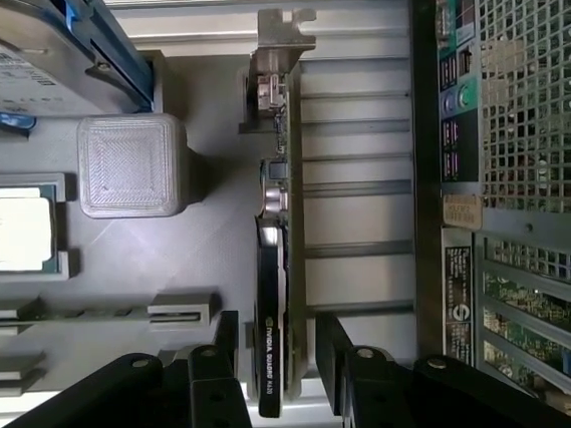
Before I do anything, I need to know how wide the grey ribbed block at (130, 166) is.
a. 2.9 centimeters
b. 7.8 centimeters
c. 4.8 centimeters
a
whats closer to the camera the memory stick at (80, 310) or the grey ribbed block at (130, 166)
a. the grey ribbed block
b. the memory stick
a
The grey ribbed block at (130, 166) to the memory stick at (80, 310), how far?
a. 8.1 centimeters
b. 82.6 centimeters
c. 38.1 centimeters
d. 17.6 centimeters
d
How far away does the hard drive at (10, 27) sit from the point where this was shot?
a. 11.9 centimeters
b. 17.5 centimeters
a
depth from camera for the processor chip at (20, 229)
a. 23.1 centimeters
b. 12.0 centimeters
a
